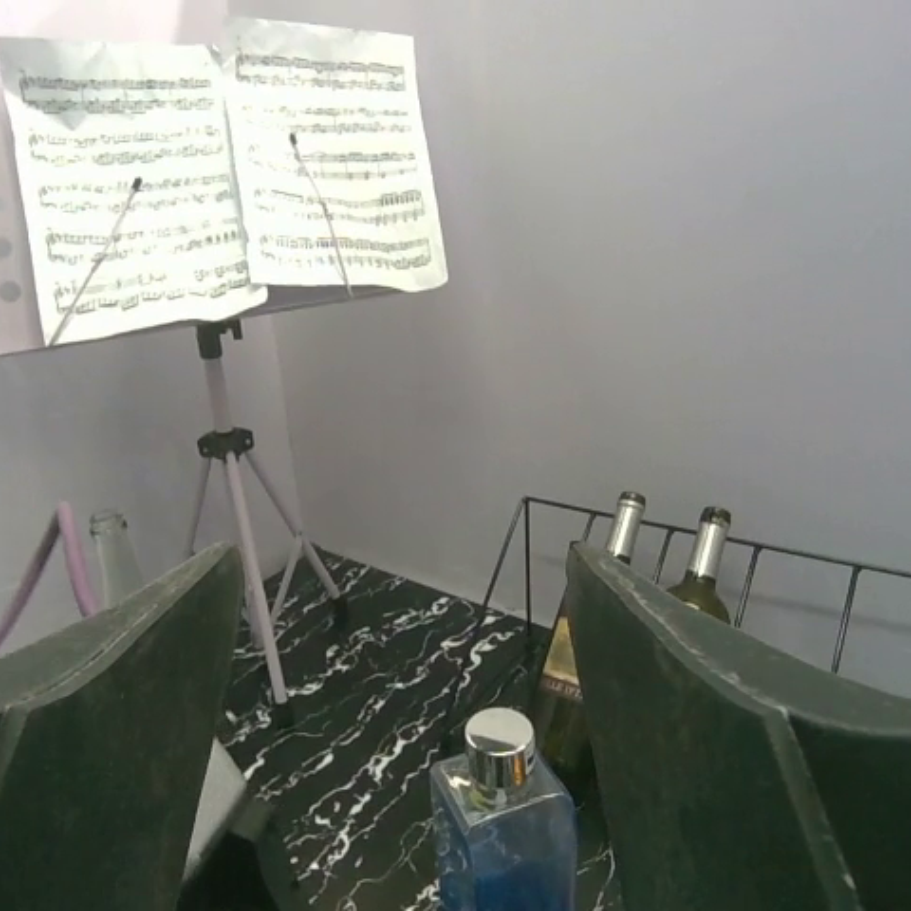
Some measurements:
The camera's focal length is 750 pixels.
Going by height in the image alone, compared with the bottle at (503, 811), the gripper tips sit higher.
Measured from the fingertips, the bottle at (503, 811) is 26 centimeters away.
